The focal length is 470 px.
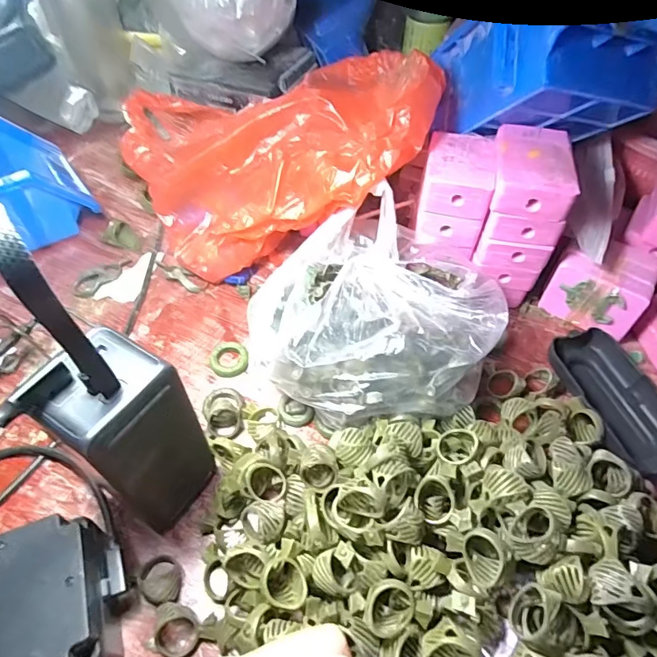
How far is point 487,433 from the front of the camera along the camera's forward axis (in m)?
0.305

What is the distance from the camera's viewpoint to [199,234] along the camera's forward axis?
1.399ft

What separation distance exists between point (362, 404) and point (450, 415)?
0.220 feet

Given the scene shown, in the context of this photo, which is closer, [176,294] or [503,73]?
[503,73]

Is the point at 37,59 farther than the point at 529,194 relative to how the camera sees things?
Yes

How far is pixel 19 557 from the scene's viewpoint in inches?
9.50

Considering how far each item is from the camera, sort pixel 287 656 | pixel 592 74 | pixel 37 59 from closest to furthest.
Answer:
pixel 287 656, pixel 592 74, pixel 37 59

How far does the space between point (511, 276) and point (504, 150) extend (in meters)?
0.099

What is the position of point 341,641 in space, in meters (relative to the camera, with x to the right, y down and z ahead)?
(0.006, 0.137, 0.205)

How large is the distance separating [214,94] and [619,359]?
45.3 cm

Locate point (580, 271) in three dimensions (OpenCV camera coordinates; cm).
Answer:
(19.8, -4.5, 36.8)

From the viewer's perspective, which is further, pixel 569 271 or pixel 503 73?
pixel 569 271

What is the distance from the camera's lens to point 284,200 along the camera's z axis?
381mm

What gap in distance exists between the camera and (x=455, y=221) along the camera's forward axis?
362 millimetres

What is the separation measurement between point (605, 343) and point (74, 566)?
38.5cm

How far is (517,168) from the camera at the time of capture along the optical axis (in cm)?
33.4

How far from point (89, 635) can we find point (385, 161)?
0.320 metres

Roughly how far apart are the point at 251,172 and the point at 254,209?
0.140 ft

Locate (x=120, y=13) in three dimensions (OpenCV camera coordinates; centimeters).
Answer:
(-26.0, -39.5, 58.8)

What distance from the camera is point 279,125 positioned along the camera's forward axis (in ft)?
1.292

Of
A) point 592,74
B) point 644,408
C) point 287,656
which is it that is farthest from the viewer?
point 644,408

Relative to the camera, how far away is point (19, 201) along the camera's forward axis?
1.343ft

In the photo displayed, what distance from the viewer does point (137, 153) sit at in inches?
17.46
